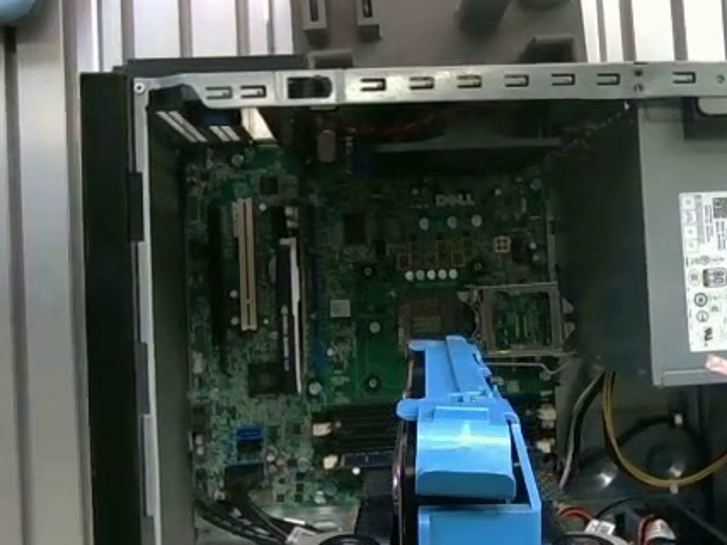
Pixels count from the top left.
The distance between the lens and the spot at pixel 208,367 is 453 mm.
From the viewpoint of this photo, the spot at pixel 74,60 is 476 mm away.
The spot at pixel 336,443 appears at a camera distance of 444 mm.
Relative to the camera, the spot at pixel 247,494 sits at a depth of 452 mm.
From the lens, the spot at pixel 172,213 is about 439 mm away.
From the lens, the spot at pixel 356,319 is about 457 mm away.
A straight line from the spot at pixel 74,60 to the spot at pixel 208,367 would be 233 mm long.
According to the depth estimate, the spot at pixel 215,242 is 452 mm from the camera.
